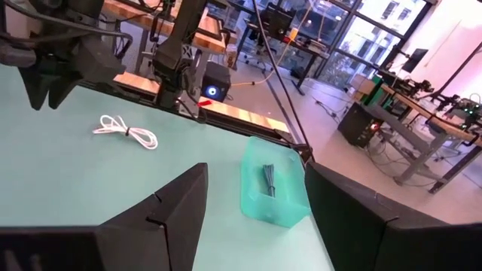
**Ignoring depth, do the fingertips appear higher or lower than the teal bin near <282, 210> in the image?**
Higher

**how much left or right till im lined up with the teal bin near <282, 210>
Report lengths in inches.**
Right by 2.5 in

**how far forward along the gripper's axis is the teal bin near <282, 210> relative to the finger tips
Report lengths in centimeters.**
About 26.2 cm

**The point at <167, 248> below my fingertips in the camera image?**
Yes

